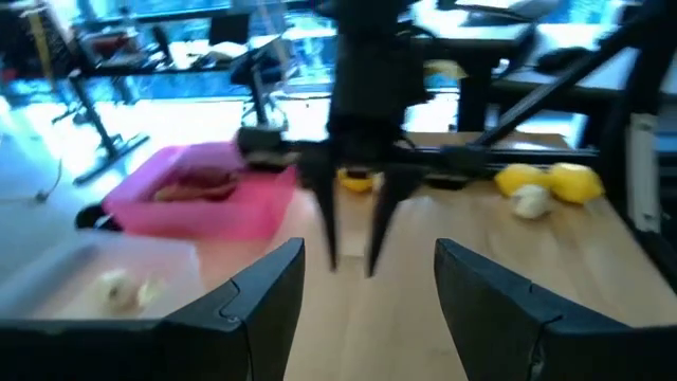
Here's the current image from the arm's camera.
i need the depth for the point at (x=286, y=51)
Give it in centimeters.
Approximately 248.2 centimeters.

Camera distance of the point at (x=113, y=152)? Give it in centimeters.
Roughly 281.1 centimeters.

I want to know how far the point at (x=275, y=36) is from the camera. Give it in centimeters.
The depth is 231.6 centimeters.

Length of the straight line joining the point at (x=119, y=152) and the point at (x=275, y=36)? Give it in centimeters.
~168.4 centimeters

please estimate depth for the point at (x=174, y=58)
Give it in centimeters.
The depth is 193.4 centimeters.

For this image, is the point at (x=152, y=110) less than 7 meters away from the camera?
Yes.

